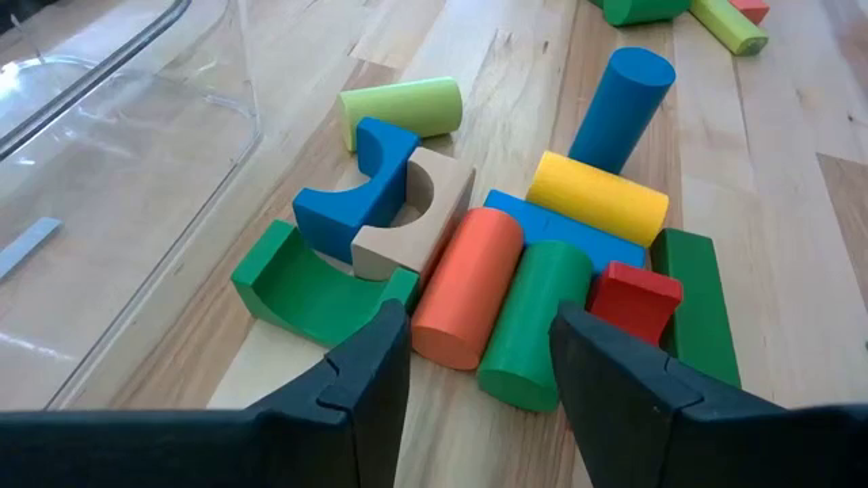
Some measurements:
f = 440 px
[request] If the red block at [638, 296] and the orange cylinder at [465, 292] are sorted by x with reverse=True, which ends up last, the red block at [638, 296] or the orange cylinder at [465, 292]?
Options: the orange cylinder | the red block
[reply] the orange cylinder
[request] Which direction, right or left in the image, do you nudge the orange cylinder at [465, 292] to move it nearer the red block at [638, 296]?
Options: left | right
[reply] right
